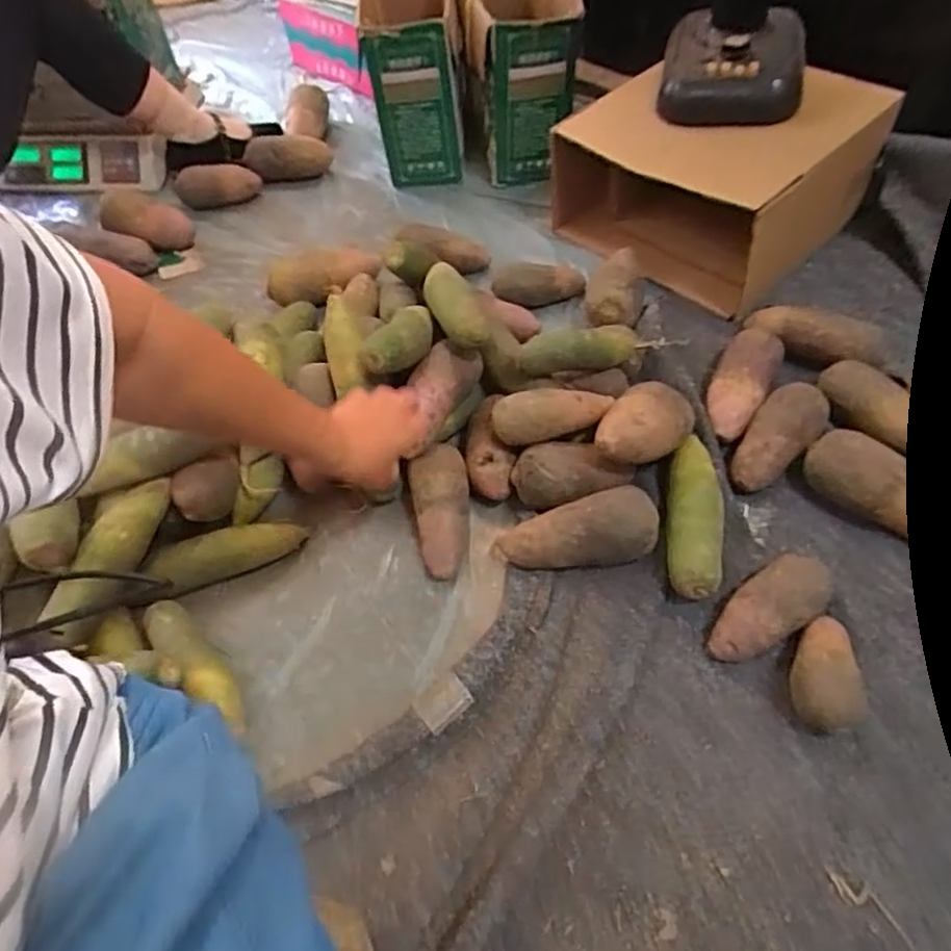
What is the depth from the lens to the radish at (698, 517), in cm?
70.3
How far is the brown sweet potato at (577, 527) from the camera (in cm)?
70.6
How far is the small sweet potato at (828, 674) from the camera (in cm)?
61.4
